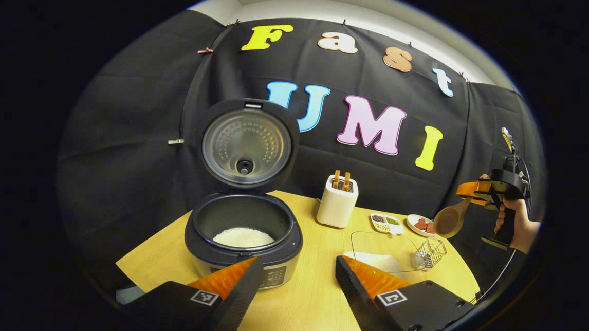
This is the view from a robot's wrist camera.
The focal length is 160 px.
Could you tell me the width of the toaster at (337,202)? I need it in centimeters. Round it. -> 12
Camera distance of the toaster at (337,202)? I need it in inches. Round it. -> 22
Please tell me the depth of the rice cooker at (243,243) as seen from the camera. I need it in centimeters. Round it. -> 36
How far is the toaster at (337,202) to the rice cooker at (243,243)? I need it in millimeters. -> 346
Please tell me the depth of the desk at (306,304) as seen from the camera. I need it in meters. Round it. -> 0.27
